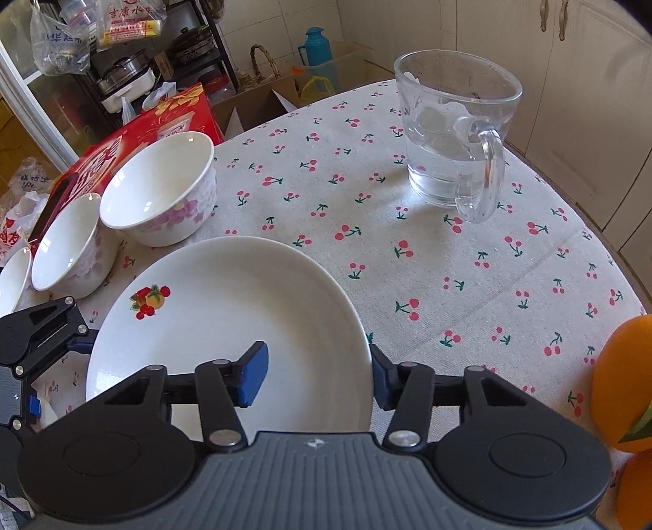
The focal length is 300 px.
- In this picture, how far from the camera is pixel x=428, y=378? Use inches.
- roughly 3.3 in
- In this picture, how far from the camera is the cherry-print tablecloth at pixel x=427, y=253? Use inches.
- roughly 7.6 in
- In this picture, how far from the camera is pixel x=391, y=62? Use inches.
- roughly 45.8 in
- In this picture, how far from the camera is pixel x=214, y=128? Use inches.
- roughly 15.0 in
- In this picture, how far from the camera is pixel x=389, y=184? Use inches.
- roughly 9.0 in
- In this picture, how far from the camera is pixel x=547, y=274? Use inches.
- roughly 6.6 in
